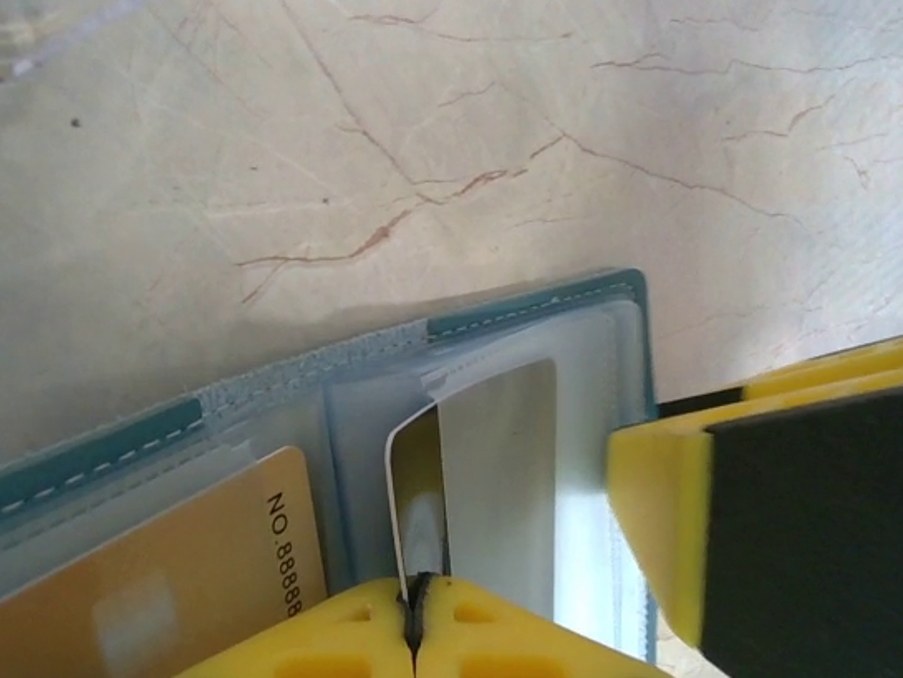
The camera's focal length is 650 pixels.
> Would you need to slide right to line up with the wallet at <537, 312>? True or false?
True
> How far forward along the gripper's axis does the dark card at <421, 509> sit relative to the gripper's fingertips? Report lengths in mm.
18 mm in the pointing direction.
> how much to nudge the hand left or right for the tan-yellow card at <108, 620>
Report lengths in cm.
Estimate: 3.7 cm to the left.
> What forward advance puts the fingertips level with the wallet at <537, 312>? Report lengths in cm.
Estimated 4.7 cm.
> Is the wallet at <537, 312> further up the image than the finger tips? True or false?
True.
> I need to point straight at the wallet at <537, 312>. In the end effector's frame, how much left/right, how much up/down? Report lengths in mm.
Move the gripper 23 mm to the right and 28 mm up.
